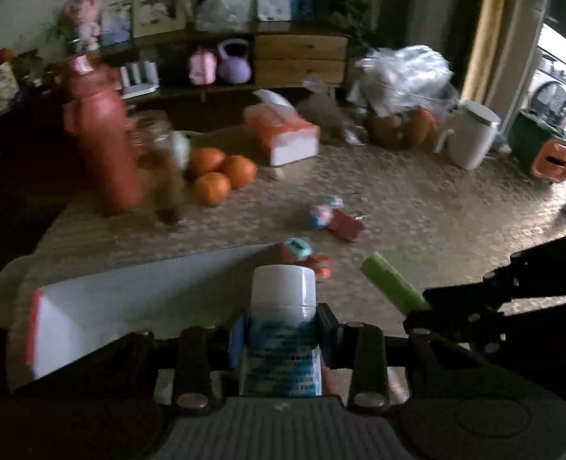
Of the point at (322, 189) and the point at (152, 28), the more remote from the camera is the point at (152, 28).
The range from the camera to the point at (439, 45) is 1.30 m.
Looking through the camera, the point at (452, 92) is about 0.53 m away.
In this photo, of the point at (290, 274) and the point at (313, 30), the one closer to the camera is the point at (290, 274).
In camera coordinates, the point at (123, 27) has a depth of 1.33 m.
